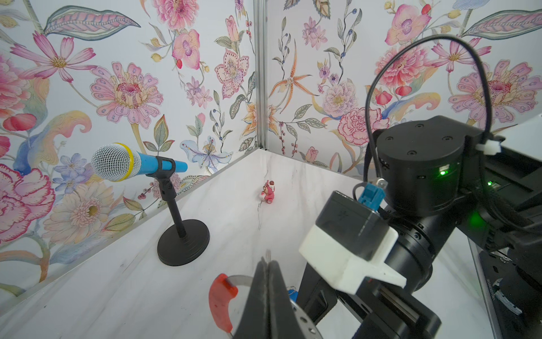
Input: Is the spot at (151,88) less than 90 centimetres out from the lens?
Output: Yep.
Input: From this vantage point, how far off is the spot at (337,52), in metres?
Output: 0.621 metres.
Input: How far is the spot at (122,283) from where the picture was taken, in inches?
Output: 14.8 inches.
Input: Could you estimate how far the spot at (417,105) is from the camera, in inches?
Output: 21.9 inches.
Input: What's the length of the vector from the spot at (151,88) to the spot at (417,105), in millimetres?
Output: 746 millimetres.
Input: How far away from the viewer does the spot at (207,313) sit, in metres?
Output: 0.331 metres.
